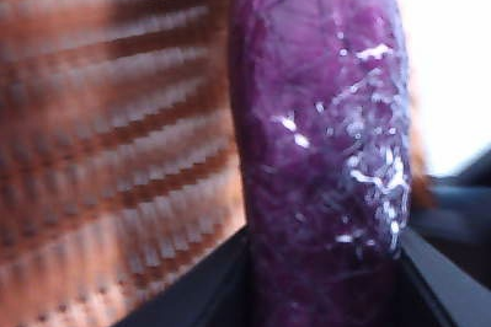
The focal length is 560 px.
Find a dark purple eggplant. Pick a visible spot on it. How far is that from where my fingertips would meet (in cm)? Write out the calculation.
Where the fingertips would meet: pixel (322, 239), depth ≈ 13.3 cm
Dark purple eggplant: pixel (318, 57), depth ≈ 9.5 cm
Forward = object depth - fingertip depth = 9.5 - 13.3 = -3.8 cm
Right of the fingertips ≈ -0.1 cm
Down from the fingertips ≈ -3.9 cm
Distance = √(forward² + right² + down²) = √((-3.8)² + (-0.1)² + (-3.9)²) = 5.4 cm
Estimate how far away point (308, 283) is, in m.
0.10
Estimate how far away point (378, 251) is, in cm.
10.5
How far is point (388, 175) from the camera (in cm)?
10.2
